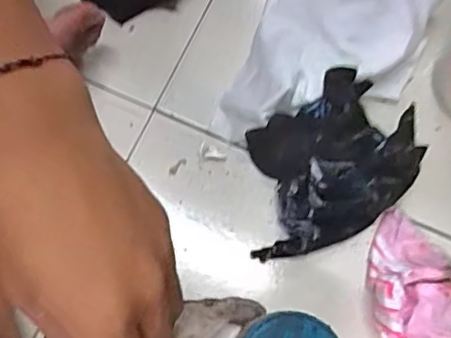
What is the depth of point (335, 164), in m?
0.457
